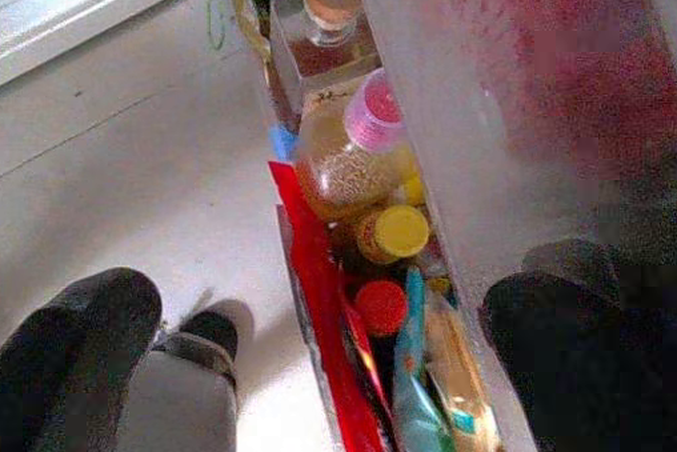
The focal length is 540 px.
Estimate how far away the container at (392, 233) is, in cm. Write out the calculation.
True size ≈ 3.2 cm
Endpoints: (385, 209), (400, 258)
Apparent size = √((400 - 385)² + (258 - 209)²) = 51 px
Depth = focal length × true size / apparent size = 540 × 3.2 / 51 = 33.9 cm
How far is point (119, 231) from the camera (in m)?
0.616
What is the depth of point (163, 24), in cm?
59.1
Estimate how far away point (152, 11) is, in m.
0.587
